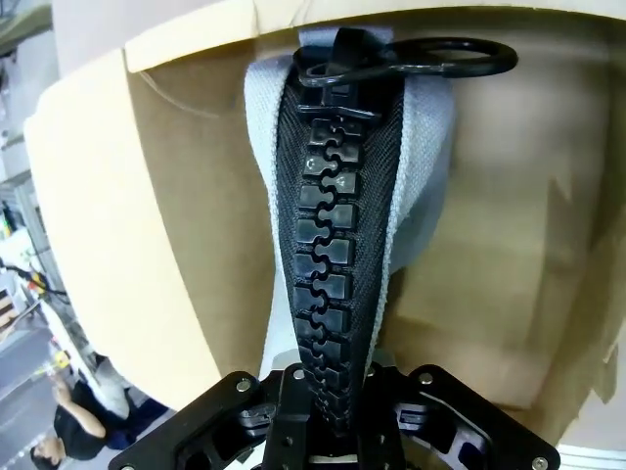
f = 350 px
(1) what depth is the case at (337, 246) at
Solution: Approximately 0.078 m.
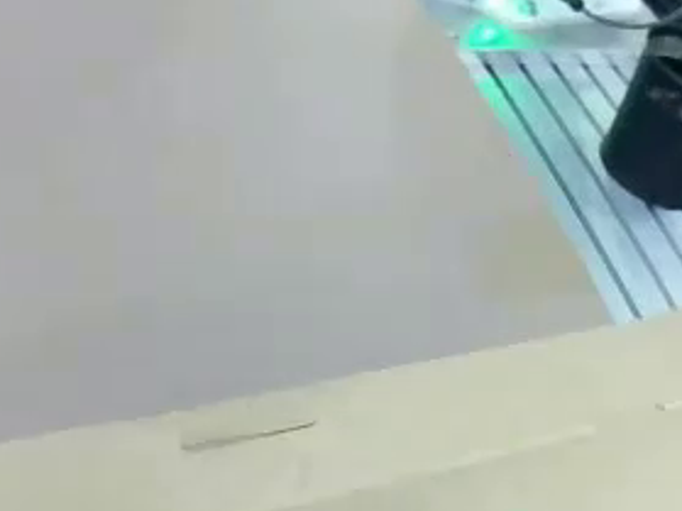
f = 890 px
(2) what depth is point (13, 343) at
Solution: Approximately 0.264 m.
